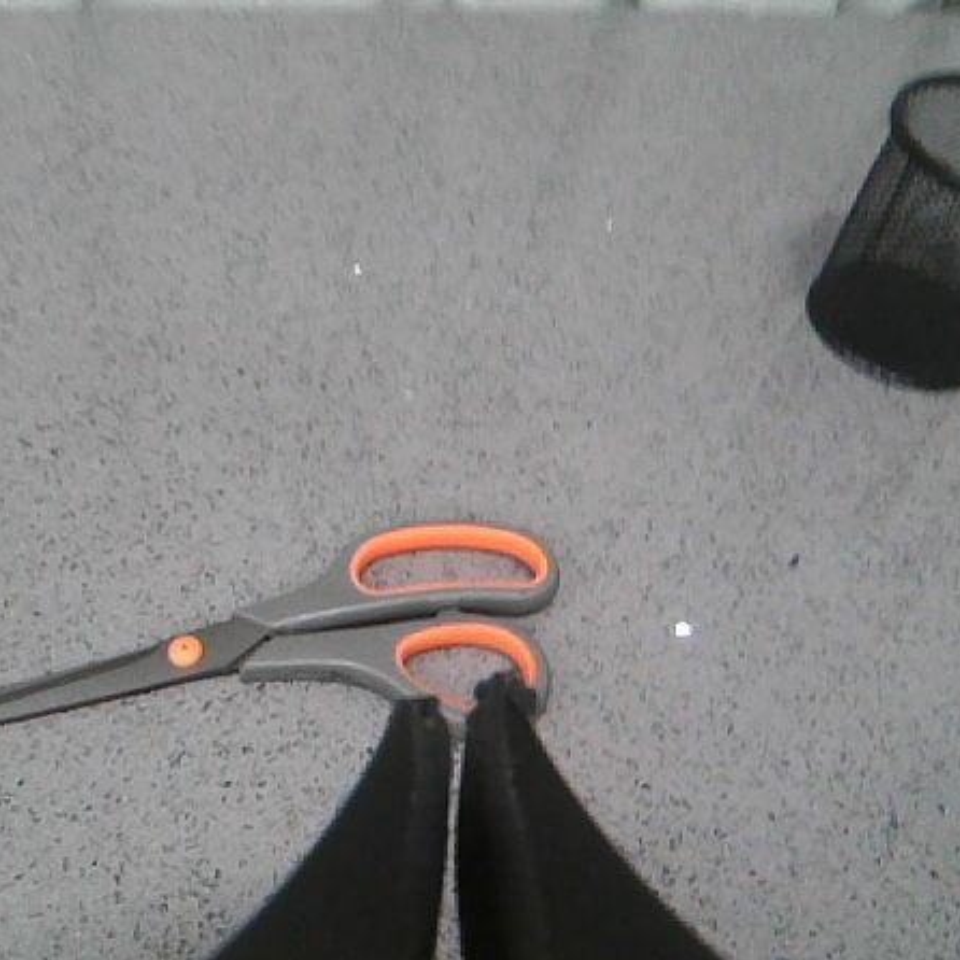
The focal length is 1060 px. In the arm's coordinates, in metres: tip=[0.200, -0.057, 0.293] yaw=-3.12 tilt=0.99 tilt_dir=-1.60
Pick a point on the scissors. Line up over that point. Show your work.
Scissors: at (291, 629)
Spot straight below the gripper: below the picture
Error right in the picture ≈ -0.032 m
Error up in the picture ≈ 0.113 m
Picture right, in the arm's axes = (cos(yaw), sin(yaw)) = (cos(-3.12), sin(-3.12)) = (-1.000, -0.022)
Picture up, in the arm's axes = (-sin(yaw), cos(yaw)) = (0.022, -1.000)
Move = error right × picture right + error up × picture up = -0.032 × (-1.000, -0.022) + 0.113 × (0.022, -1.000) = (0.034, -0.112) m
Goal = tip + move = (0.200, -0.057) + (0.034, -0.112) = (0.234, -0.169) m
Distance to move = √(0.034² + (-0.112)²) = 0.117 m
Lined up before the move (within 0.02 m)? 0.117 ≥ 0.02, so no
